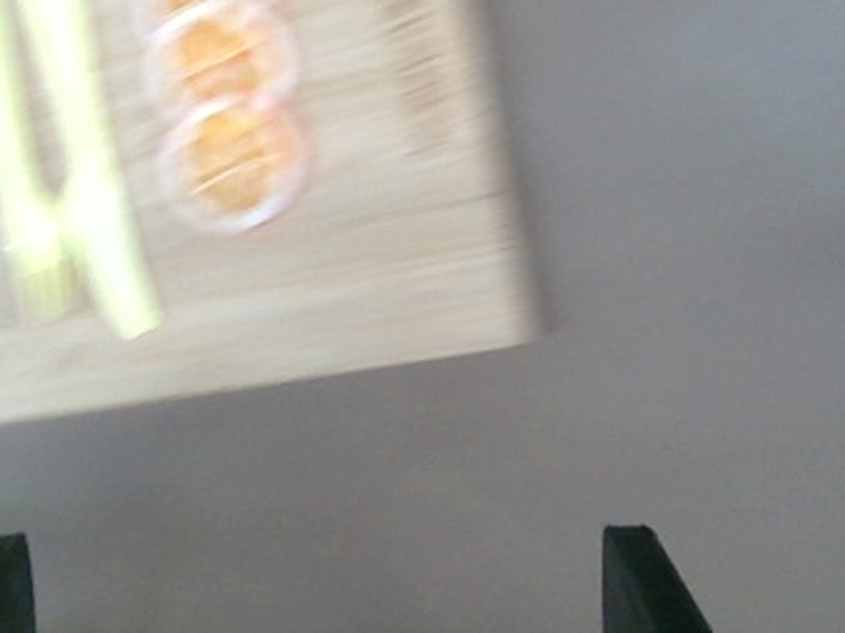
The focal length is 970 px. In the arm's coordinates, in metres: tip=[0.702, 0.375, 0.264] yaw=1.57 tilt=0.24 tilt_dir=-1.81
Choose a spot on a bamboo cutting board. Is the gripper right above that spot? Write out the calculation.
Bamboo cutting board: at (391, 266)
Going straight down, the gripper lands at: (491, 299)
Offset right in the picture ≈ -0.043 m
Offset up in the picture ≈ 0.014 m
Picture right, in the arm's axes = (cos(yaw), sin(yaw)) = (cos(1.57), sin(1.57)) = (0.001, 1.000)
Picture up, in the arm's axes = (-sin(yaw), cos(yaw)) = (-1.000, 0.001)
Move = offset right × picture right + offset up × picture up = -0.043 × (0.001, 1.000) + 0.014 × (-1.000, 0.001) = (-0.014, -0.043) m
Goal = tip + move = (0.702, 0.375) + (-0.014, -0.043) = (0.688, 0.332) m
Distance to move = √((-0.014)² + (-0.043)²) = 0.045 m
Lined up (within 0.02 m)? 0.045 ≥ 0.02, so no
